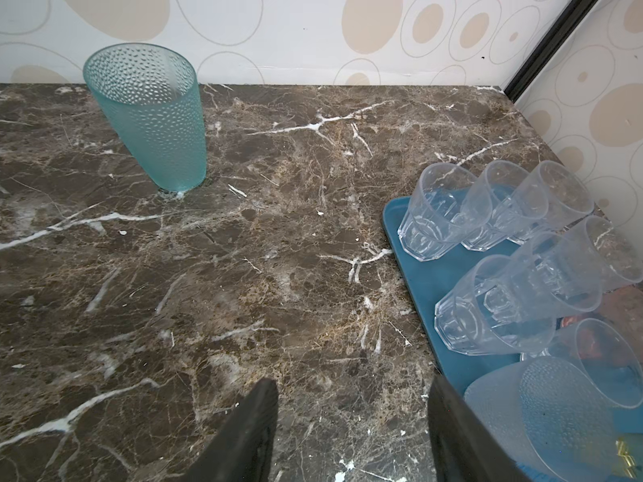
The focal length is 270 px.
If this photo were flipped horizontally, would the frosted tumbler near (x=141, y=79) appear on the left or right side of the gripper?

right

One statement says the frosted tumbler is right of the image centre; another says it is left. Which should be rejected, the first or the second?

the first

